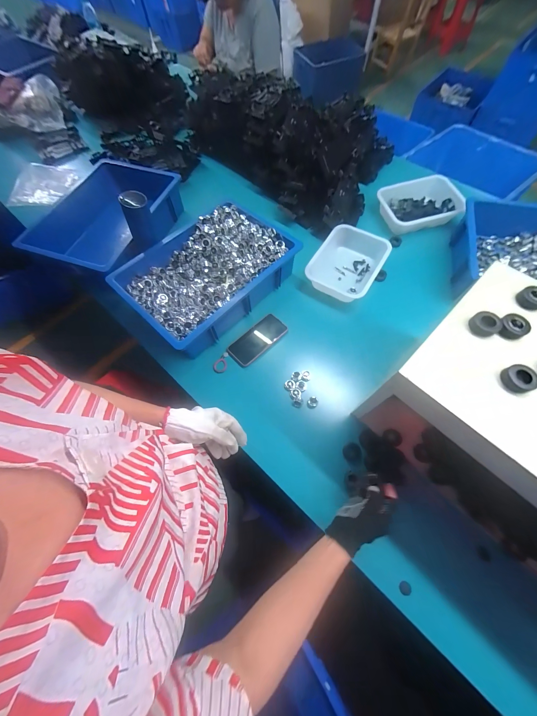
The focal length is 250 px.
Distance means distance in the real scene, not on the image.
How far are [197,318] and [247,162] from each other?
30.90 inches

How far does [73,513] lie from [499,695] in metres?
0.71

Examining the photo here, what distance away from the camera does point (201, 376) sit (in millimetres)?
659

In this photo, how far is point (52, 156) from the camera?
1.23 m

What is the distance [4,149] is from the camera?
1363 mm

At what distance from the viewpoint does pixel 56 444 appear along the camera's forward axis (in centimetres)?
21.4

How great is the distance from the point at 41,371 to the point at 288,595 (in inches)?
16.34

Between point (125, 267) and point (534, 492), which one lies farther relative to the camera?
point (125, 267)

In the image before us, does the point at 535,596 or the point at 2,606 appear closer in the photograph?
the point at 2,606

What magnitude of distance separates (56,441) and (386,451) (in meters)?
0.59

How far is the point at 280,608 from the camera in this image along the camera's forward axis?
325 millimetres

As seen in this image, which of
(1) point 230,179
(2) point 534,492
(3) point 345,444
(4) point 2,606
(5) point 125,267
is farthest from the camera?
(1) point 230,179

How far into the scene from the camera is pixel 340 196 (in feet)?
2.69

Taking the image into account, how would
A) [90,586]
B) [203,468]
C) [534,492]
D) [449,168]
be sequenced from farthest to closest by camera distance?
[449,168] → [203,468] → [534,492] → [90,586]

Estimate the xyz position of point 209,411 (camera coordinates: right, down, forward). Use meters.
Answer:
(-0.113, 0.101, 0.471)

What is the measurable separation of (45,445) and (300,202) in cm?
96.4

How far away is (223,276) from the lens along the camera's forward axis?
740mm

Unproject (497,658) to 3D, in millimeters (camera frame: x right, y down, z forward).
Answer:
(390, 511, 420)

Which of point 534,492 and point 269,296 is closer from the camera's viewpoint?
point 534,492

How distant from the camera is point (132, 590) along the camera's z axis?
20.5 cm

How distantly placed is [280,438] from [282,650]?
349 millimetres

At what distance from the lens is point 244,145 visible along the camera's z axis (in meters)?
0.94

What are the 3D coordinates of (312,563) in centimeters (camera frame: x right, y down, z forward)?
(6.5, 30.7, 36.9)
